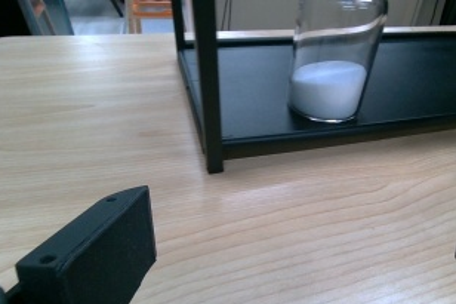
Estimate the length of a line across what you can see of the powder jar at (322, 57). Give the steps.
True span ≈ 5.3 cm
Endpoints: (295, 55), (371, 63)
Span in pixels = sqrt((371 - 295)^2 + (63 - 55)^2) = 76 px
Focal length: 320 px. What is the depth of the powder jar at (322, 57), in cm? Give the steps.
Distance from the camera = focal length * true span / span in pixels = 320 * 5.3 / 76 = 22.3 cm
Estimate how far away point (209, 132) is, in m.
0.184
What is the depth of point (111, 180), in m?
0.194
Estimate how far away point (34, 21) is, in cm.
111.5
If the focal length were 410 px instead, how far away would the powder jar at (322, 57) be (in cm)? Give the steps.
Distance from the camera = focal length * true span / span in pixels = 410 * 5.3 / 76 = 28.6 cm
